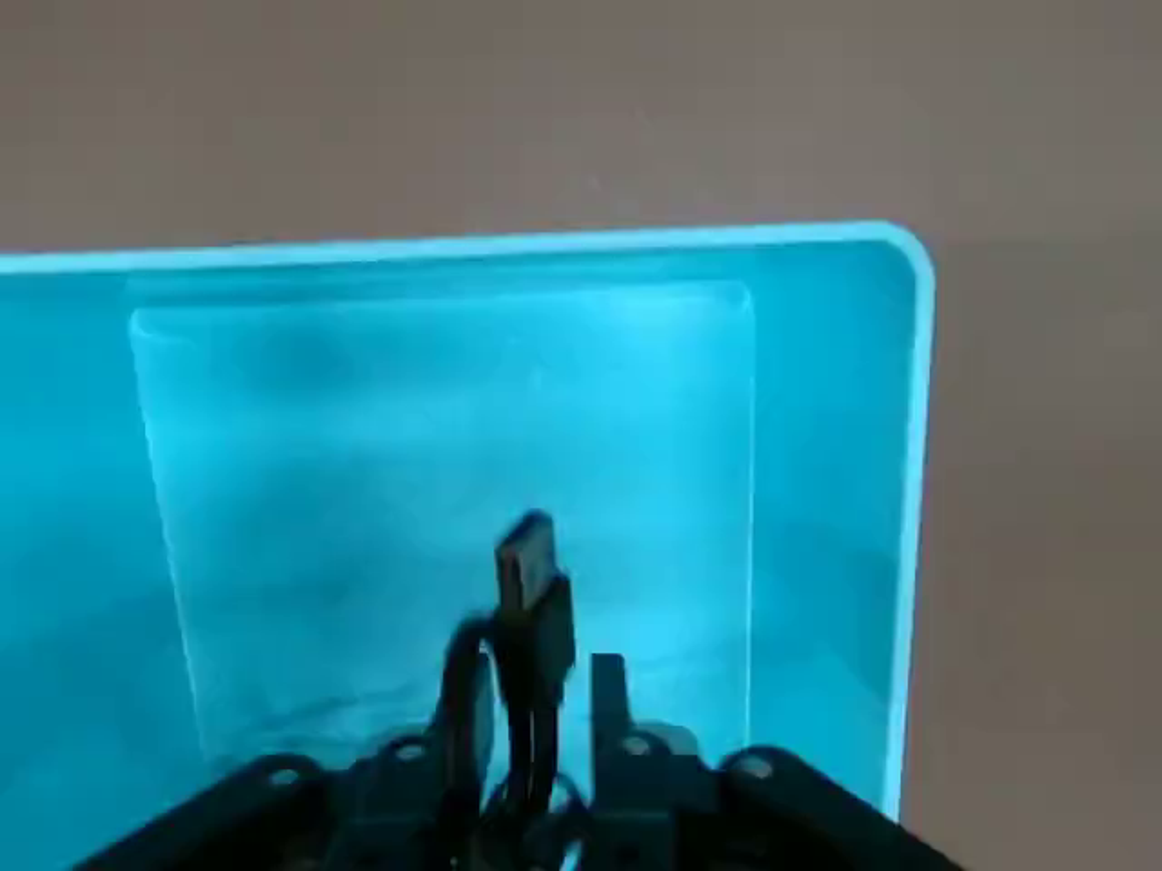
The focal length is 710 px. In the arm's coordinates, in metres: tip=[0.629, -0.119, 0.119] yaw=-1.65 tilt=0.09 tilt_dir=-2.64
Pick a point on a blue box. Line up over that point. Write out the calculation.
Blue box: pixel (456, 418)
Going straight down, the gripper lands at: (544, 684)
Error right in the picture ≈ -0.031 m
Error up in the picture ≈ 0.043 m
Picture right, in the arm's axes = (cos(yaw), sin(yaw)) = (cos(-1.65), sin(-1.65)) = (-0.079, -0.997)
Picture up, in the arm's axes = (-sin(yaw), cos(yaw)) = (0.997, -0.079)
Move = error right × picture right + error up × picture up = -0.031 × (-0.079, -0.997) + 0.043 × (0.997, -0.079) = (0.045, 0.028) m
New position = tip + move = (0.629, -0.119) + (0.045, 0.028) = (0.674, -0.091) m
Distance to move = √(0.045² + 0.028²) = 0.053 m
Lined up to begin with (within 0.02 m)? 0.053 ≥ 0.02, so no
